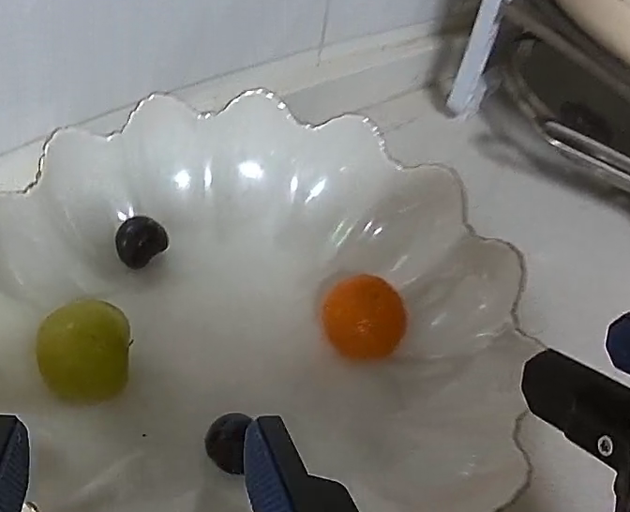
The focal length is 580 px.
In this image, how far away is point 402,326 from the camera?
30.2 centimetres

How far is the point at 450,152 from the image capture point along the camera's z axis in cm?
46.7

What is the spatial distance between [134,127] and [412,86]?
0.936ft

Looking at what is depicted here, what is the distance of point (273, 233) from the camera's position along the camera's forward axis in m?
0.348

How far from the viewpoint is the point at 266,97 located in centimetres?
34.1

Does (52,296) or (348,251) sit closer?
(52,296)

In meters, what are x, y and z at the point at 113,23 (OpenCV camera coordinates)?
(-0.100, -0.126, 0.278)

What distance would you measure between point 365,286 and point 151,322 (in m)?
0.115

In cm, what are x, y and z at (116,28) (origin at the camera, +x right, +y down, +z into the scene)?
(-10.0, -12.4, 28.1)

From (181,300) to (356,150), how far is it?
5.39 inches

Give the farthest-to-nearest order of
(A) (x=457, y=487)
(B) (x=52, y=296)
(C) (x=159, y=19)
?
(C) (x=159, y=19), (B) (x=52, y=296), (A) (x=457, y=487)

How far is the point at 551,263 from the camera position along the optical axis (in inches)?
16.20

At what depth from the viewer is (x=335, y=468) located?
0.269 meters

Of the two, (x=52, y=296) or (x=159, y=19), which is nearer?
(x=52, y=296)

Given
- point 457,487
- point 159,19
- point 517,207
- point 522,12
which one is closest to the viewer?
point 457,487

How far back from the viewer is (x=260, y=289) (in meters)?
0.328

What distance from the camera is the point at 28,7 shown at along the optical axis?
0.235m

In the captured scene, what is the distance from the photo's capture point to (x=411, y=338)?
1.037 ft

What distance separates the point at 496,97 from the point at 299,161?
29.6cm

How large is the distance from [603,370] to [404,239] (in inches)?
6.88

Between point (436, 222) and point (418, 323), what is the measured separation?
0.058 m

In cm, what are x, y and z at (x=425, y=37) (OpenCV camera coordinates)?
(10.9, -19.2, 49.0)
